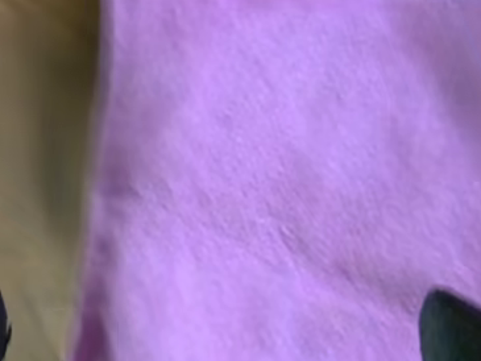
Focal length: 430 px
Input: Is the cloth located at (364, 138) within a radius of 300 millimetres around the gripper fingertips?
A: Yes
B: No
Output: A
